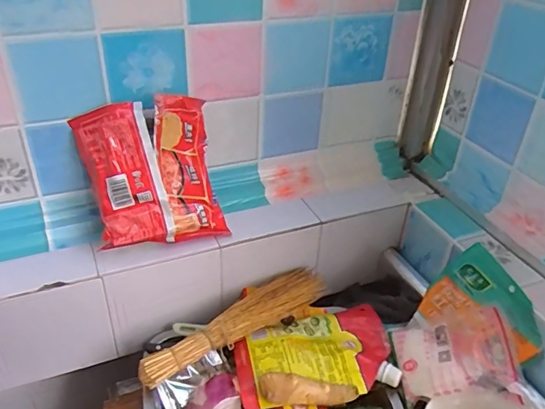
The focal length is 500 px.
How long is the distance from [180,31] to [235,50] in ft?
0.242

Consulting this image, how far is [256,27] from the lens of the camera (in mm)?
617

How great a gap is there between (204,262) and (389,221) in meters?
0.287

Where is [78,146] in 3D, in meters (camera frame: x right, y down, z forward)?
(-0.233, -0.070, 0.596)

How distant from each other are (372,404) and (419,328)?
11.1 centimetres

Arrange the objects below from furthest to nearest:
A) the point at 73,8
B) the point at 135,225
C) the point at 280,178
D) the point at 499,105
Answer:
1. the point at 280,178
2. the point at 499,105
3. the point at 135,225
4. the point at 73,8

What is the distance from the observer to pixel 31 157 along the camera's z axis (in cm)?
59.6

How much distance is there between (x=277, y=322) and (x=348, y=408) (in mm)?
142

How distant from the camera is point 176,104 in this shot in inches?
23.55

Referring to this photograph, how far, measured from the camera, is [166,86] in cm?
60.8

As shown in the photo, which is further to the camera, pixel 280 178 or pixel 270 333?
pixel 280 178

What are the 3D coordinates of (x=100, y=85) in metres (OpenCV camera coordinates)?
(-0.218, -0.150, 0.628)

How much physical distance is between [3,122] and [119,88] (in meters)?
0.137

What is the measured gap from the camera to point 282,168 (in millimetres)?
749

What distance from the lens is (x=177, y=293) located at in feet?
2.130

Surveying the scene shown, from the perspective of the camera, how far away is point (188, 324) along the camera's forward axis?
2.164ft

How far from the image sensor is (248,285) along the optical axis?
704 mm

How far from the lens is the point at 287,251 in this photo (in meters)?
0.699

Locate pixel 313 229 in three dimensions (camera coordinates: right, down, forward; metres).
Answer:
(0.057, 0.035, 0.690)

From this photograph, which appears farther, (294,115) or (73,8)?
(294,115)

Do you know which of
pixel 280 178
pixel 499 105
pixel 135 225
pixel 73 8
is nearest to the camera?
pixel 73 8

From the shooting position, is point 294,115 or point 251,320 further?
point 294,115

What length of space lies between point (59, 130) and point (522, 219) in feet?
1.991
